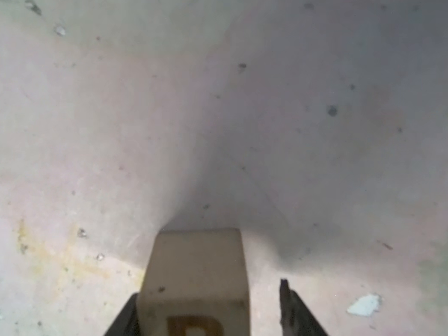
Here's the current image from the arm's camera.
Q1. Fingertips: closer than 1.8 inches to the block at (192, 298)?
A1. Yes

